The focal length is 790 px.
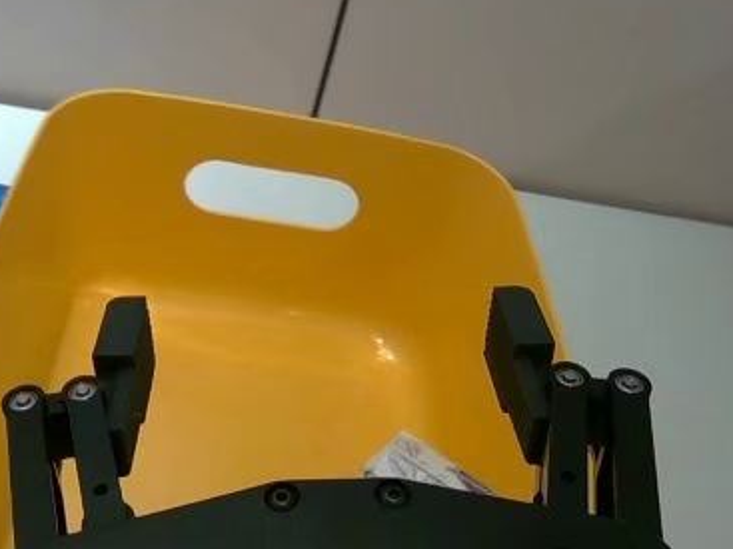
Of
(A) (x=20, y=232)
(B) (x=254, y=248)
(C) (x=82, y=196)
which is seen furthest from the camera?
(B) (x=254, y=248)

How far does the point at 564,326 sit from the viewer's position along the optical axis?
0.459 metres

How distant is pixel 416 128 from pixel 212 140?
0.746ft

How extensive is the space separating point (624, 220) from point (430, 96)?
161 millimetres

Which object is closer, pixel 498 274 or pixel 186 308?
pixel 498 274

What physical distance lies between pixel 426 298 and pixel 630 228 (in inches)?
8.82

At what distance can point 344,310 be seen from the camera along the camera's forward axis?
1.283 ft

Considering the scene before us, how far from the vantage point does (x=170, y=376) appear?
35.2 centimetres

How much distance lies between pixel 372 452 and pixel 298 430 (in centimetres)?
3.4

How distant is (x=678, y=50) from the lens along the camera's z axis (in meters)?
0.462

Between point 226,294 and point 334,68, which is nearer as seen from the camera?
point 226,294

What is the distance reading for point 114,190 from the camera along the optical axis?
0.318 metres

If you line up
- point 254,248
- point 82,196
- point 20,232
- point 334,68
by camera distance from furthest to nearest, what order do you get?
1. point 334,68
2. point 254,248
3. point 82,196
4. point 20,232

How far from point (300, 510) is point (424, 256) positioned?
0.819ft

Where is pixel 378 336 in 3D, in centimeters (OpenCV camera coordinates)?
(0.5, 3.0, 39.7)

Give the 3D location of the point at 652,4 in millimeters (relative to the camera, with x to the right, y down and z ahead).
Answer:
(156, -148, 436)

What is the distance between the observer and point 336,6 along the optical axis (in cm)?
42.8

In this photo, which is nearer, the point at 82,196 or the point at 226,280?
the point at 82,196

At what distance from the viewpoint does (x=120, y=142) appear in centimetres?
29.8

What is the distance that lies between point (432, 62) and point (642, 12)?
11.8 cm

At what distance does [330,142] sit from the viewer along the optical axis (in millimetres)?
311

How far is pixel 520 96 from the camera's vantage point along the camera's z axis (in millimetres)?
485

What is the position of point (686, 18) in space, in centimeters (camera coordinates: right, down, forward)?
(17.7, -14.3, 44.5)
